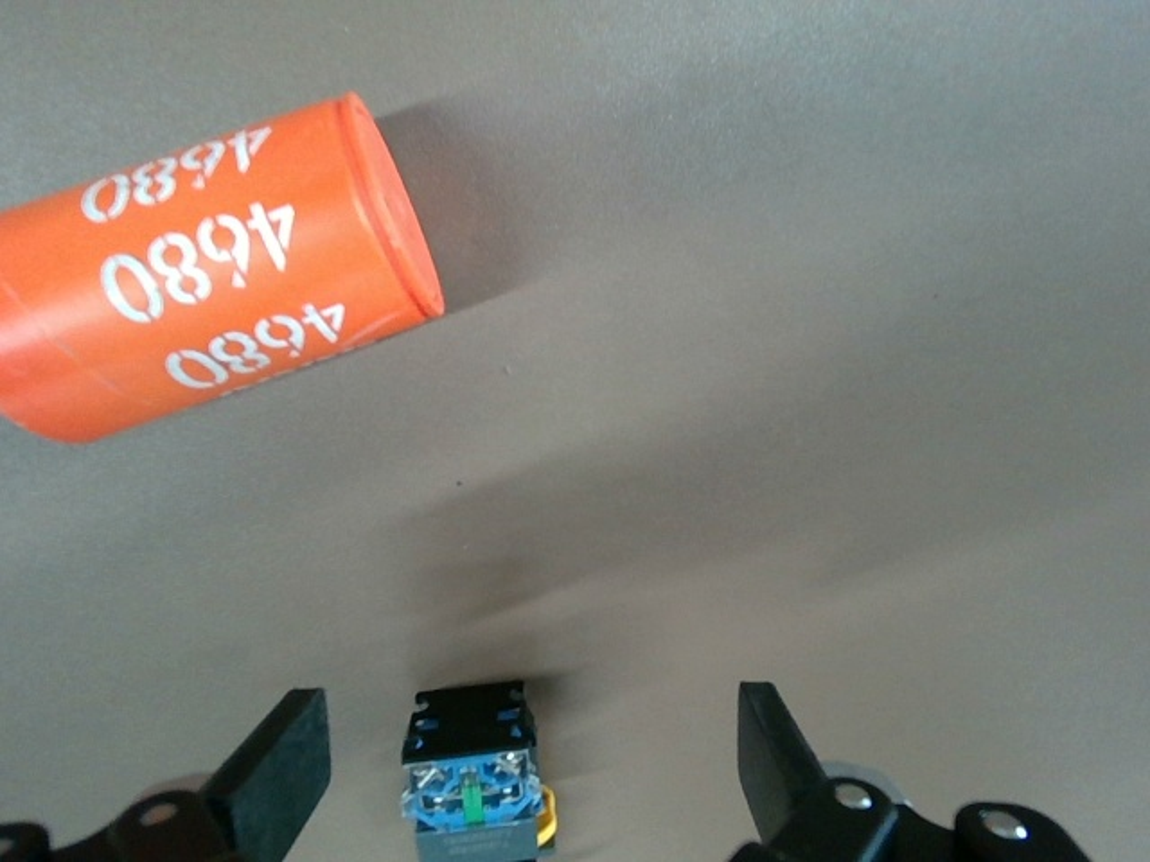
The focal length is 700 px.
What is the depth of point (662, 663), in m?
0.211
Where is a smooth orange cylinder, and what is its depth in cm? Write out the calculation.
Pixel: (257, 252)
Endpoints: (154, 161), (235, 389)
Span in pixels = sqrt((235 - 154)^2 + (389 - 161)^2) = 242 px
Physical span: about 4.2 cm
Distance = focal length * physical span / span in pixels = 700 * 4.2 / 242 = 12.1 cm
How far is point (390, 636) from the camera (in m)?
0.197
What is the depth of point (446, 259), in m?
0.167
